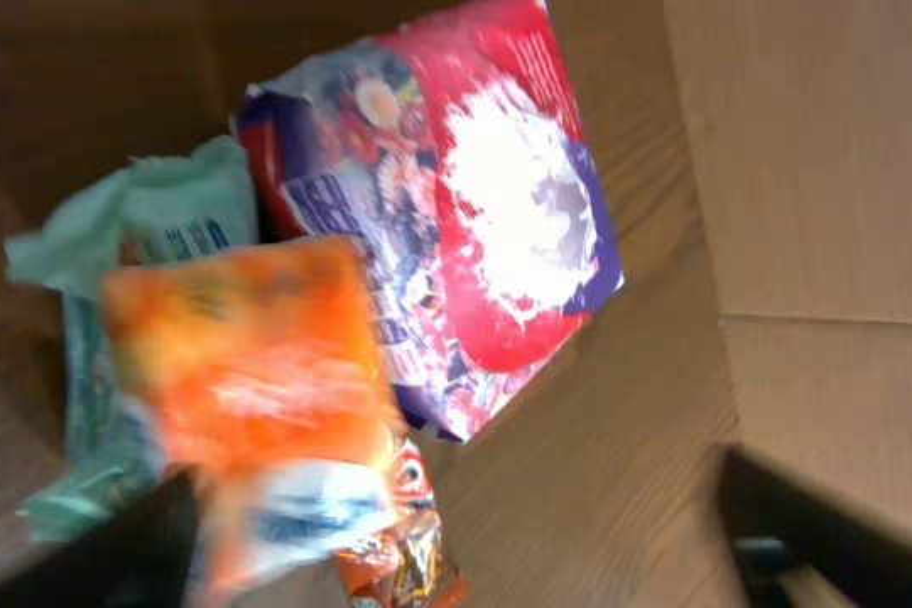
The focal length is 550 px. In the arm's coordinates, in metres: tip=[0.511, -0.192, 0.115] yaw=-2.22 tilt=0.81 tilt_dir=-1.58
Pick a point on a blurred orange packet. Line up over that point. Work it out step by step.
Blurred orange packet: at (254, 397)
Where the gripper would land: (316, 450)
Gap right in the image ≈ -0.014 m
Gap up in the image ≈ 0.014 m
Image right, in the arm's axes = (cos(yaw), sin(yaw)) = (cos(-2.22), sin(-2.22)) = (-0.605, -0.797)
Image up, in the arm's axes = (-sin(yaw), cos(yaw)) = (0.797, -0.605)
Move = gap right · image right + gap up · image up = -0.014 · (-0.605, -0.797) + 0.014 · (0.797, -0.605) = (0.020, 0.003) m
New position = tip + move = (0.511, -0.192) + (0.020, 0.003) = (0.531, -0.189) m
Distance to move = √(0.020² + 0.003²) = 0.02022 m
Lined up before moving (within 0.02 m)? 0.02022 ≥ 0.02, so no
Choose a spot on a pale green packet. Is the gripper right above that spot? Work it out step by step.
Pale green packet: at (144, 237)
Where the gripper would land: (316, 450)
Gap right in the image ≈ -0.031 m
Gap up in the image ≈ 0.051 m
Image right, in the arm's axes = (cos(yaw), sin(yaw)) = (cos(-2.22), sin(-2.22)) = (-0.605, -0.797)
Image up, in the arm's axes = (-sin(yaw), cos(yaw)) = (0.797, -0.605)
Move = gap right · image right + gap up · image up = -0.031 · (-0.605, -0.797) + 0.051 · (0.797, -0.605) = (0.059, -0.006) m
New position = tip + move = (0.511, -0.192) + (0.059, -0.006) = (0.570, -0.198) m
Distance to move = √(0.059² + (-0.006)²) = 0.059 m
Lined up (within 0.02 m)? 0.059 ≥ 0.02, so no
